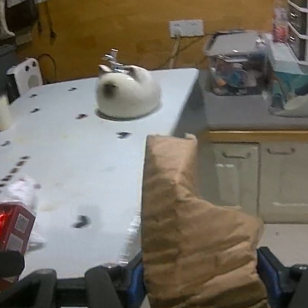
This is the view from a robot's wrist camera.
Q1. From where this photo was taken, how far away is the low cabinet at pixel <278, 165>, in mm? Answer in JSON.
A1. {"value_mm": 1096}

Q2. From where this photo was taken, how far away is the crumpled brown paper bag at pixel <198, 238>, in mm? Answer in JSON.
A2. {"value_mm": 104}

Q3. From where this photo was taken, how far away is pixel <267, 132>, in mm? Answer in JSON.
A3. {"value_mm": 1021}

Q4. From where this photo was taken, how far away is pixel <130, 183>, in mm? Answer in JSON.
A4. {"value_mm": 522}

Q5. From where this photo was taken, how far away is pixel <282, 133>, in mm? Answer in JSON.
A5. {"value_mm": 1006}

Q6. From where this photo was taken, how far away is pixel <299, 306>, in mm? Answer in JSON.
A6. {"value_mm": 62}

